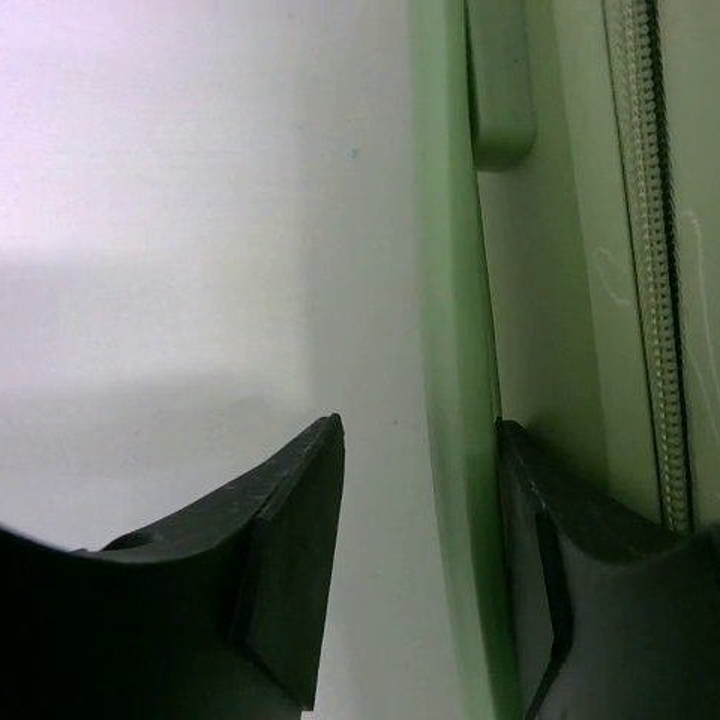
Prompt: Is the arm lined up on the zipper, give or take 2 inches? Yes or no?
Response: no

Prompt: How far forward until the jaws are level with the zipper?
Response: 0.8 inches

